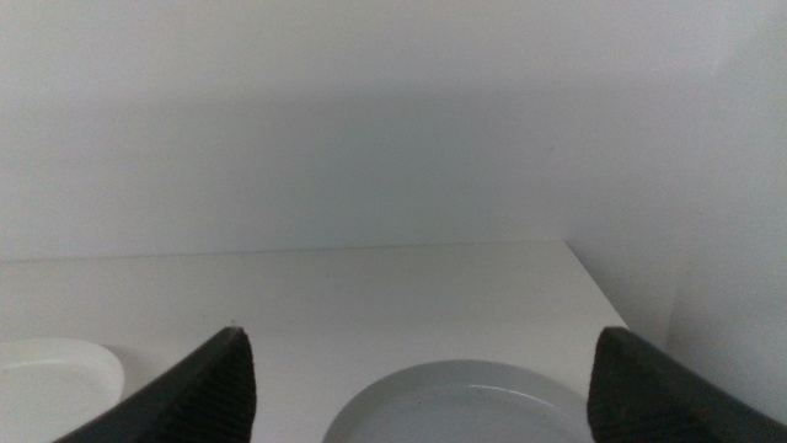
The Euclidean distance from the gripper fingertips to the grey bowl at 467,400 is 11.7in.
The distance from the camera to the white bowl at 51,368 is 17.7in.
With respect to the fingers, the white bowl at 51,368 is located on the left.
